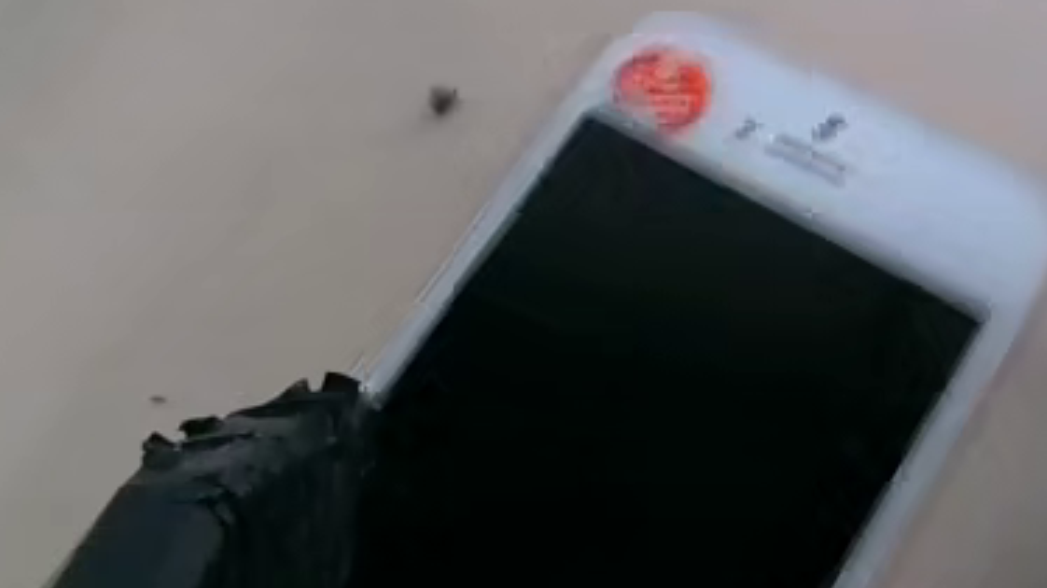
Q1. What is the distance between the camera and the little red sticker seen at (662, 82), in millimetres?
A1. 128 millimetres

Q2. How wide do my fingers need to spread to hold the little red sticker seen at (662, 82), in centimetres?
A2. 1.1 centimetres

